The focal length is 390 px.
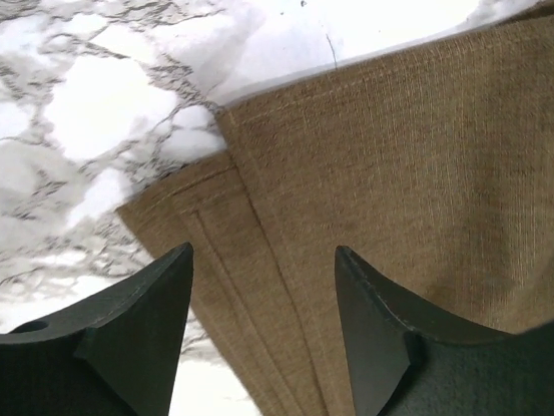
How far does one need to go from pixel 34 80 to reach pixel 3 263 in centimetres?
9.8

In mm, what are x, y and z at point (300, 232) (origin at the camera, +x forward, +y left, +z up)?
(206, -12, -13)

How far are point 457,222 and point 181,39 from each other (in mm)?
164

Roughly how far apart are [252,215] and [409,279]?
10.1cm

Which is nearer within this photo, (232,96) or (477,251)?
(232,96)

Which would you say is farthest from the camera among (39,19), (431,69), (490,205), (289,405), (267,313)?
(289,405)

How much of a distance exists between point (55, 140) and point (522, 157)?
0.702 ft

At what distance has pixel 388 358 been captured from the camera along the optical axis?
7.4 centimetres

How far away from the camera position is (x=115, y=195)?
189 millimetres

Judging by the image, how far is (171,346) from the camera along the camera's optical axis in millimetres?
118

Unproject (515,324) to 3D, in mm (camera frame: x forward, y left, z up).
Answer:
(228, -140, -68)

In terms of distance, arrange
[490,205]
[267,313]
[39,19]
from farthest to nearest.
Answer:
[267,313], [490,205], [39,19]

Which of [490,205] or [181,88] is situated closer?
[181,88]

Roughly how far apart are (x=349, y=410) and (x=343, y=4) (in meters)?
0.245

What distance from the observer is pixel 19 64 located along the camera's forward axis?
15.9cm

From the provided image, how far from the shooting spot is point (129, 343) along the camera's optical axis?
85 mm

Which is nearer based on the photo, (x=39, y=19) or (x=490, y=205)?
(x=39, y=19)

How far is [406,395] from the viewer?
2.51 inches

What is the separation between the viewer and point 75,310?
85 millimetres

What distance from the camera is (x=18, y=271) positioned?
20.3 centimetres

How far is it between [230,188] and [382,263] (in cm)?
9.5

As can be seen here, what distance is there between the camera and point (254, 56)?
165mm

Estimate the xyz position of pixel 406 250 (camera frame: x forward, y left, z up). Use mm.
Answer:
(218, -72, -23)
